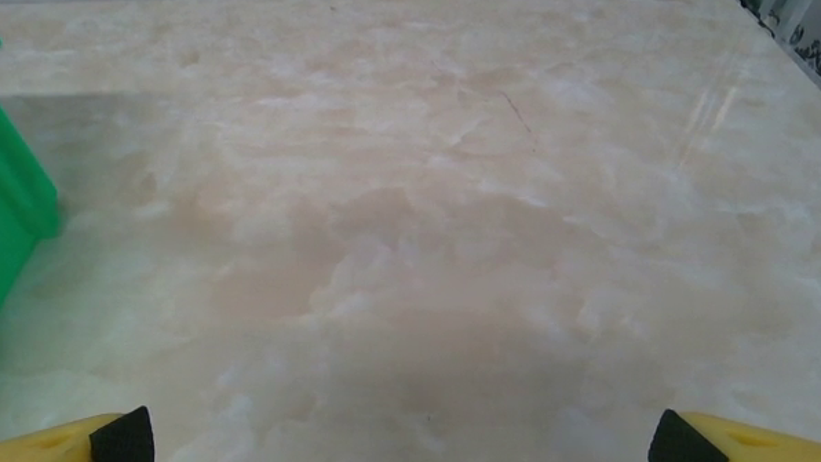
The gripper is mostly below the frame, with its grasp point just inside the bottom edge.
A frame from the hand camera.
Query: whats the distance to the green bin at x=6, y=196 from the gripper fingers
Result: ~7.8 inches
